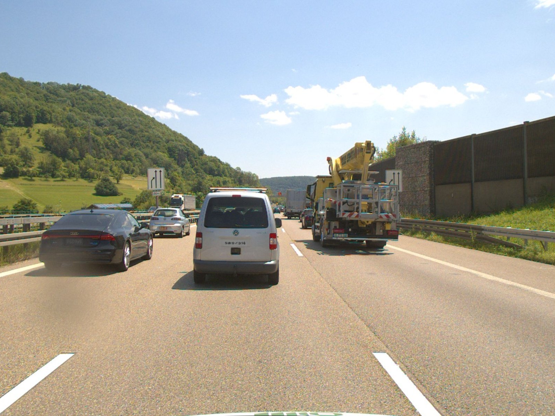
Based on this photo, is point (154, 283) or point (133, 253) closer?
point (154, 283)

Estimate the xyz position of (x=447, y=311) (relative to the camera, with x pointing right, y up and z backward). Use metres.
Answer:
(2.58, -1.49, -8.53)

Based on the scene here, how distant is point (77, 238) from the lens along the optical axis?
11.9 meters

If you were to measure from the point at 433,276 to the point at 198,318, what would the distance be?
682 cm

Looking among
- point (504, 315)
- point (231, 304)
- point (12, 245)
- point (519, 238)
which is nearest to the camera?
point (504, 315)

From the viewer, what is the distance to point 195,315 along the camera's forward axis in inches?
318

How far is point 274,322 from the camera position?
298 inches

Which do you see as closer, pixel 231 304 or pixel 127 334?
pixel 127 334

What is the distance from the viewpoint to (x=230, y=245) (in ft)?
34.5

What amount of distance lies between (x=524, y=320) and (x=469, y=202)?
29.0m

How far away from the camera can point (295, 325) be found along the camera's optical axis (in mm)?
7389

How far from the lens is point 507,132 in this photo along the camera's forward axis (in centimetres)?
3156

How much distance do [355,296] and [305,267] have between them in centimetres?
495

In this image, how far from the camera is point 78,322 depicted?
24.2ft

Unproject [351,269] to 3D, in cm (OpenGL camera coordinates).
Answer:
(186, -148, -1412)

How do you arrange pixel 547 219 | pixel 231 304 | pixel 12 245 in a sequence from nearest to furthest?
pixel 231 304
pixel 12 245
pixel 547 219

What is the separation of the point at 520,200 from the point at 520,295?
73.4 feet

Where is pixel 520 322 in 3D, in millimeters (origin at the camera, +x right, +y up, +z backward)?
(3330, -1498, -7747)

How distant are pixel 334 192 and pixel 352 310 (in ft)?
43.3

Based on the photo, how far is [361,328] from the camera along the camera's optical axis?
7.16 metres

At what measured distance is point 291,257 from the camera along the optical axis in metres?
17.2

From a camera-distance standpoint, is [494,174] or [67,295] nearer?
[67,295]

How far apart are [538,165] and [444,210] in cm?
985
